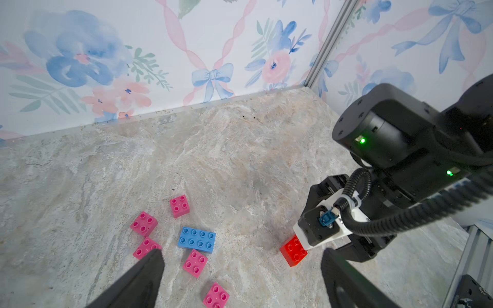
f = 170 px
What's the spacing between the jaw tips and the longer blue studded brick seen at 197,239?
Options: 25.5 centimeters | 13.8 centimeters
25.5 centimeters
